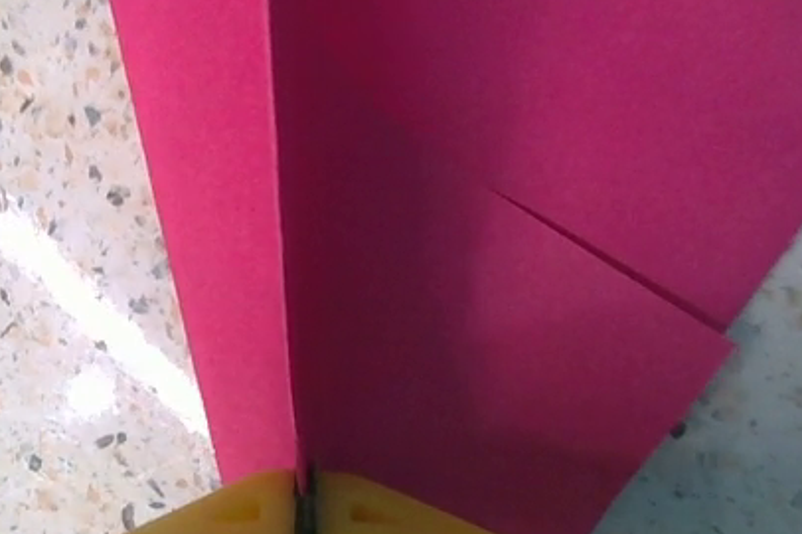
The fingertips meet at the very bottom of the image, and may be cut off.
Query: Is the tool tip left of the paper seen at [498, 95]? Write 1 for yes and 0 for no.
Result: 1
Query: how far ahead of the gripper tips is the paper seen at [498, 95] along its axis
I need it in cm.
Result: 2.6 centimeters
